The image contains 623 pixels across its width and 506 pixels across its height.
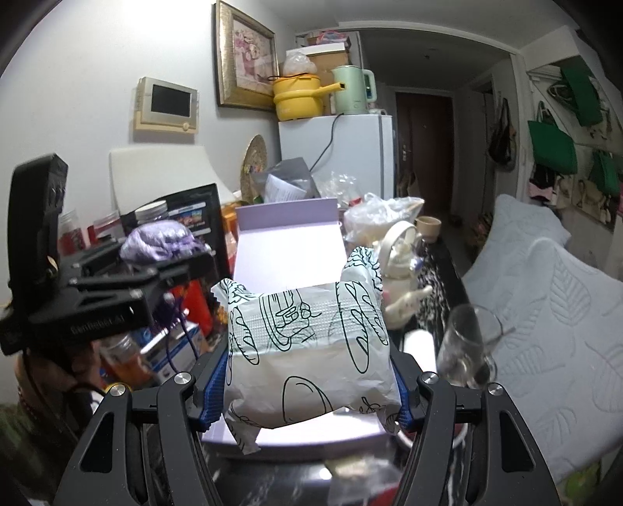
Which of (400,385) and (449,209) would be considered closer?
(400,385)

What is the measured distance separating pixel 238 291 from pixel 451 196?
13.103 feet

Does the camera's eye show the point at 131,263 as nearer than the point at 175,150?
Yes

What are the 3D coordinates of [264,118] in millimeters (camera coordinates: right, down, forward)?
(-202, -703, 980)

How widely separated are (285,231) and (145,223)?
0.290 meters

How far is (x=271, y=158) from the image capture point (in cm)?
111.7

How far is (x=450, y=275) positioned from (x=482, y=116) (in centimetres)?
287.1

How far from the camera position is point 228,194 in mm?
662

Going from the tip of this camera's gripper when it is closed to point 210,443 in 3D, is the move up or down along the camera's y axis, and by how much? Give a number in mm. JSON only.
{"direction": "down", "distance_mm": 171}

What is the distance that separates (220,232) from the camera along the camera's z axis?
47.0 centimetres

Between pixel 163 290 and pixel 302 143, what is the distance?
3.325 feet

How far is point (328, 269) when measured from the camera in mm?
447

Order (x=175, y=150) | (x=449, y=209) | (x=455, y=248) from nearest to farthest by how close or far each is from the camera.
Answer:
(x=175, y=150) → (x=455, y=248) → (x=449, y=209)

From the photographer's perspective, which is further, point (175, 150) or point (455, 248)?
point (455, 248)

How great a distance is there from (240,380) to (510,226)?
92.6 cm

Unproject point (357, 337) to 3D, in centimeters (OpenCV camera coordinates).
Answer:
(1.6, 2.3, 7.3)

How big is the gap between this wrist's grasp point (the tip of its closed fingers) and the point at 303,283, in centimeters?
30.3

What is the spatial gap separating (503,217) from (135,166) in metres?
1.165

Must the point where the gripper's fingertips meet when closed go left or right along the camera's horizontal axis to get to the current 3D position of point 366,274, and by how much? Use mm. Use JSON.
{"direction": "right", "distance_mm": 23}

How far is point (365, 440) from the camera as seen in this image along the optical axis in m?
0.208

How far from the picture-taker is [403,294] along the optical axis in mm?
365

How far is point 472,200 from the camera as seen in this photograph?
8.512ft

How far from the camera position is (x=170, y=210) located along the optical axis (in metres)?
0.421

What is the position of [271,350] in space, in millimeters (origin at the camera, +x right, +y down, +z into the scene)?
(-11, 27, 74)

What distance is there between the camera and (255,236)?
0.511m

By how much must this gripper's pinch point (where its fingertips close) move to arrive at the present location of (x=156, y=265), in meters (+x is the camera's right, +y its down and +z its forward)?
(-0.098, -0.036, 0.004)

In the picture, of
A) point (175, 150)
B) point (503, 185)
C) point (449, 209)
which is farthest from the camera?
point (449, 209)
